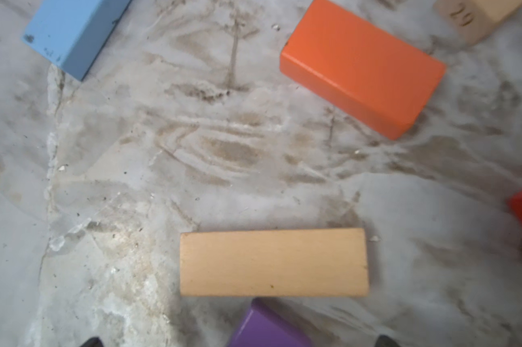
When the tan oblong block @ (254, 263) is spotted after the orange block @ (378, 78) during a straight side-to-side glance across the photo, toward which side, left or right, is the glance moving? left
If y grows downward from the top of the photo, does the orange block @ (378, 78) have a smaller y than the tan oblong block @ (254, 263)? yes
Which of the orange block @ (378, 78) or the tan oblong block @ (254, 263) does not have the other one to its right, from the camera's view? the orange block
